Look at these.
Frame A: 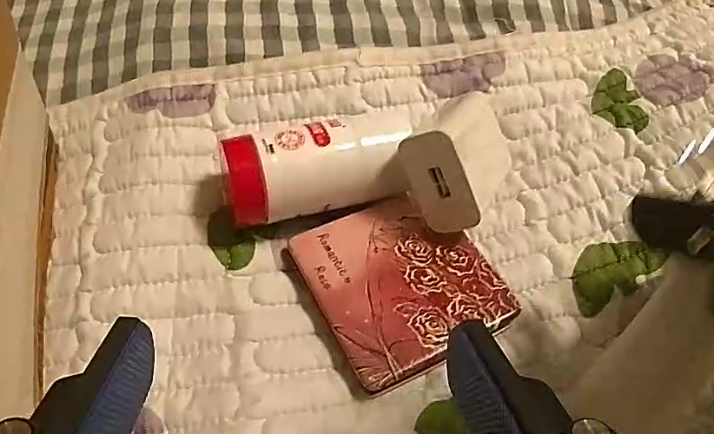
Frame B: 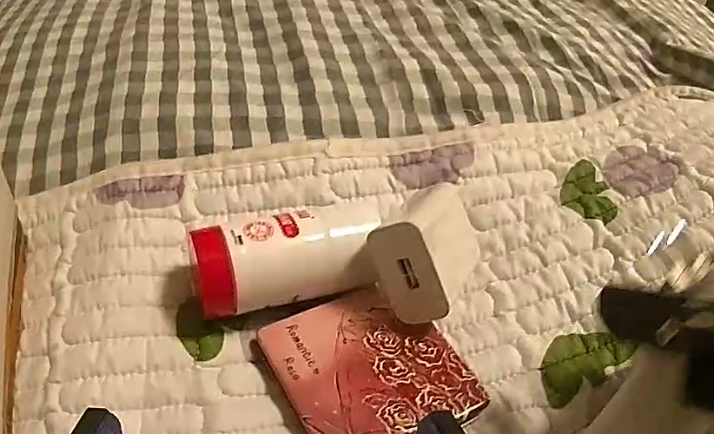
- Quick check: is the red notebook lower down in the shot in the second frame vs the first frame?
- yes
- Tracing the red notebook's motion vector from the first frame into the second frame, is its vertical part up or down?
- down
